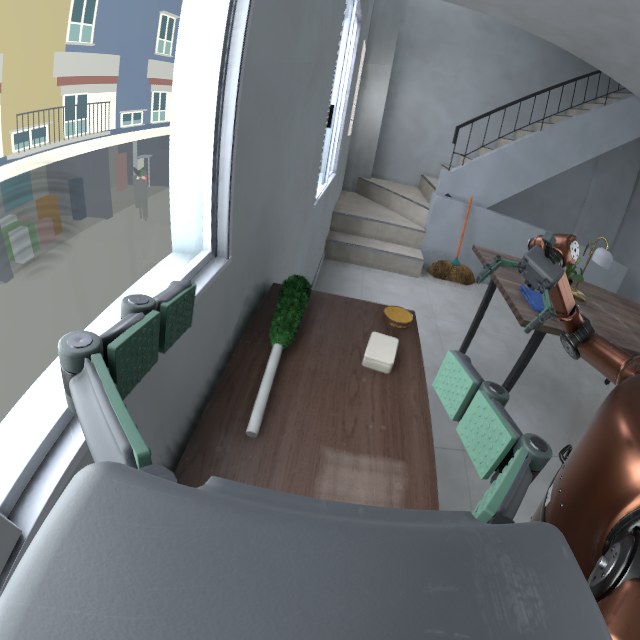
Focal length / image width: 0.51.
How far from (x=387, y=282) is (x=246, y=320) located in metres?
2.203

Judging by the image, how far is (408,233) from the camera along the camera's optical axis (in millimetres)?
3036

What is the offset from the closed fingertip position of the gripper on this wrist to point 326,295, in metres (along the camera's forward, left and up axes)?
(0.749, -0.017, 0.078)

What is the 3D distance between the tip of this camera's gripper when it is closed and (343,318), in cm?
67.0

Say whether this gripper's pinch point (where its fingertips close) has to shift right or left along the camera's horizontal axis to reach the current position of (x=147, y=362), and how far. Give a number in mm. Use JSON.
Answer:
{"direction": "left", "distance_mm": 70}

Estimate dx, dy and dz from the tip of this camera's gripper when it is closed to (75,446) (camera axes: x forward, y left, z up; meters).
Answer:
(0.058, 0.226, -0.107)

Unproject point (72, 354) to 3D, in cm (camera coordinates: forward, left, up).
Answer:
(7.9, 7.5, -1.0)

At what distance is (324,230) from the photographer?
8.419 feet

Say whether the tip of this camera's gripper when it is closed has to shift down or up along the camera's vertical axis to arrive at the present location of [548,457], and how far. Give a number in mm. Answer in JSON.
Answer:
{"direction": "down", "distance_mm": 42}

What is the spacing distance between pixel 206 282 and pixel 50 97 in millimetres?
9537

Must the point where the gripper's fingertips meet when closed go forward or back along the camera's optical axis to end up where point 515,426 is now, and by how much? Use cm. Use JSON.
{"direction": "back", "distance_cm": 5.6}

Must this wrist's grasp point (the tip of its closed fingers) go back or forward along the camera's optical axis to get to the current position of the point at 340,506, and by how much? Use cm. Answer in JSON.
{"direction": "back", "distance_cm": 11.9}

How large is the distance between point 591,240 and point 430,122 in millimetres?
3054

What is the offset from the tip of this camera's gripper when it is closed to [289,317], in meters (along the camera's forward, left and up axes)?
(0.538, 0.067, 0.015)

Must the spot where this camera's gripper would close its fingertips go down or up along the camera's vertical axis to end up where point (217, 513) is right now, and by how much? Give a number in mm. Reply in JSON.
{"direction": "down", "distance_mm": 17}

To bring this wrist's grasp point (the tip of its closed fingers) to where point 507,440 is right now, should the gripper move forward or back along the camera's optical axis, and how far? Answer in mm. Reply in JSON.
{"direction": "back", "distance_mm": 64}

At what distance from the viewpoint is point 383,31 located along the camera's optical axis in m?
2.700

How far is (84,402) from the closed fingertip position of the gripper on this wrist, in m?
0.118

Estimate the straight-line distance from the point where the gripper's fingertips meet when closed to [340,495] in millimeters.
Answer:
381

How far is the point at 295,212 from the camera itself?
112.4cm
